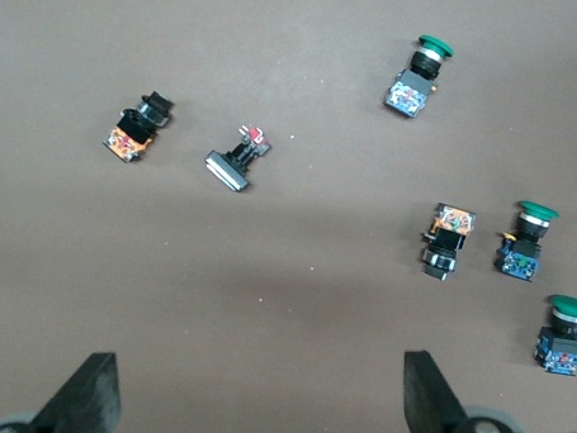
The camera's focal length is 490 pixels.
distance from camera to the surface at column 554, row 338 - 51cm
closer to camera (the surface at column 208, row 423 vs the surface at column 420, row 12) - the surface at column 420, row 12
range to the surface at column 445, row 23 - 49cm
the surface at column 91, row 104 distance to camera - 52cm
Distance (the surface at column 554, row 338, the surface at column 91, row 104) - 55cm
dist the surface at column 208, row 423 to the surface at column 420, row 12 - 51cm
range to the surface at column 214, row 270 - 55cm
